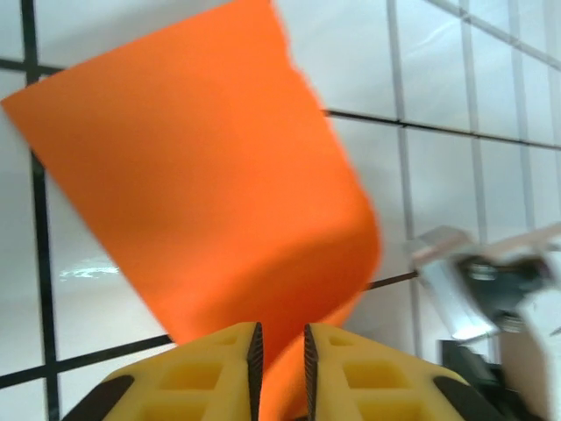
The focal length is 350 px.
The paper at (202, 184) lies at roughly 0.147m from the camera.
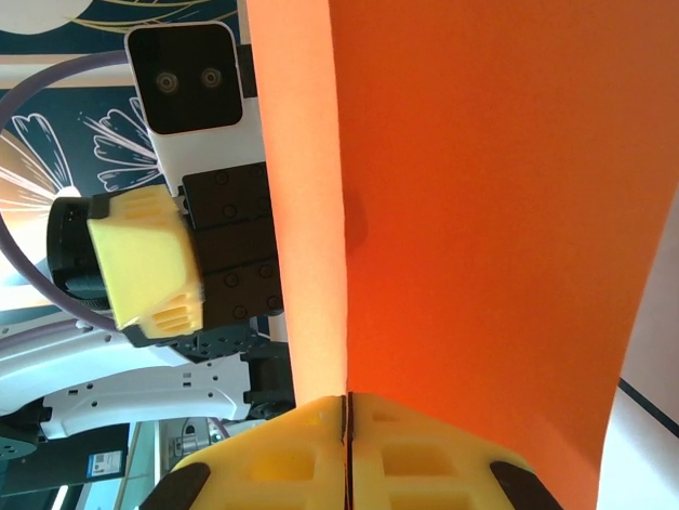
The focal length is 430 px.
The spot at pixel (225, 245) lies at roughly 0.189m from the camera.
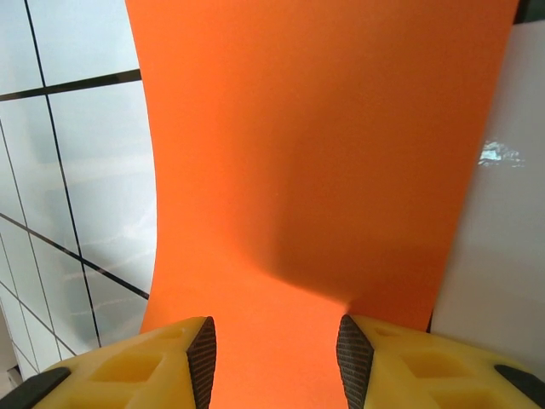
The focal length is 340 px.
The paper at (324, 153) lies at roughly 0.084m from the camera.
